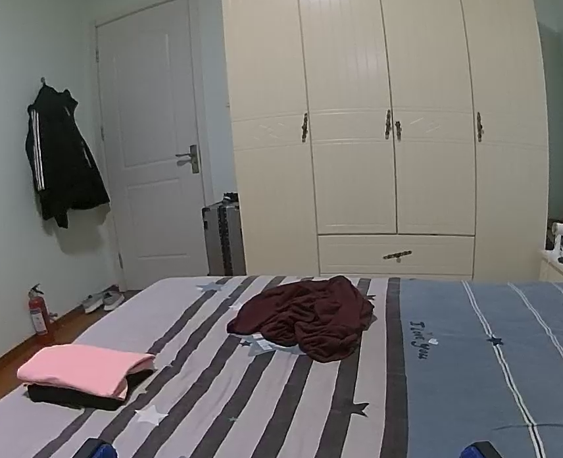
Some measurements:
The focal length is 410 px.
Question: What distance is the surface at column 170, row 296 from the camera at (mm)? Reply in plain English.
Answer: In camera coordinates, the surface at column 170, row 296 has a depth of 1394 millimeters.

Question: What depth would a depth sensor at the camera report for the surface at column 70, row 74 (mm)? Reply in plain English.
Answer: Looking through the camera, the surface at column 70, row 74 is about 2602 millimeters away.

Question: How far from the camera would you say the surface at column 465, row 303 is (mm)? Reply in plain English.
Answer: Measured from the camera, the surface at column 465, row 303 is 1117 millimeters away.

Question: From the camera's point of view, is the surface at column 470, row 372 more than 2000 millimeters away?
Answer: no

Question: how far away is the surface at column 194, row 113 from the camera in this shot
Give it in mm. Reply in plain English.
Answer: By my estimate, the surface at column 194, row 113 is 2684 millimeters from the camera.

